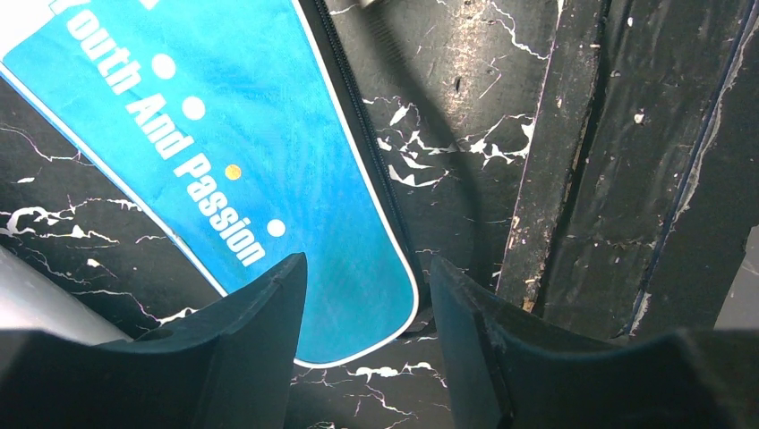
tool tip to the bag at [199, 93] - 5.1 inches.
